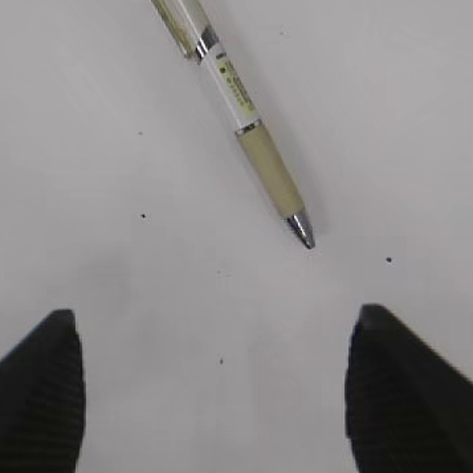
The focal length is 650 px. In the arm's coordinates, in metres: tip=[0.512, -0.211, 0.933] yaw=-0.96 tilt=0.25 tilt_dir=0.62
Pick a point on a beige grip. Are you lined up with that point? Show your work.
Beige grip: pixel (259, 145)
Going straight down, the gripper lands at: (207, 191)
Offset right in the image ≈ 0.020 m
Offset up in the image ≈ 0.020 m
Image right, in the arm's axes = (cos(yaw), sin(yaw)) = (cos(-0.96), sin(-0.96)) = (0.574, -0.819)
Image up, in the arm's axes = (-sin(yaw), cos(yaw)) = (0.819, 0.574)
Move = offset right × image right + offset up × image up = 0.020 × (0.574, -0.819) + 0.020 × (0.819, 0.574) = (0.028, -0.005) m
Target = tip + move = (0.512, -0.211) + (0.028, -0.005) = (0.540, -0.216) m
Distance to move = √(0.028² + (-0.005)²) = 0.028 m
Lined up (within 0.02 m)? 0.028 ≥ 0.02, so no
